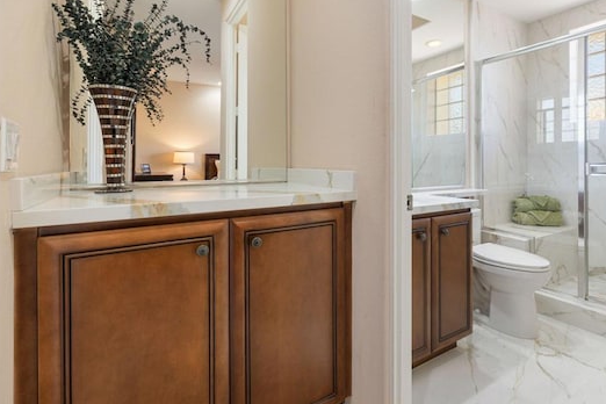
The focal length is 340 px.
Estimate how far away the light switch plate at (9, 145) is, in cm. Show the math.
Opposite edges: (8, 119), (8, 172)
Real size ≈ 11.0 cm
Apparent size = 172 - 119 = 53 px
Depth = focal length × real size / apparent size = 340 × 11.0 / 53 = 70.6 cm
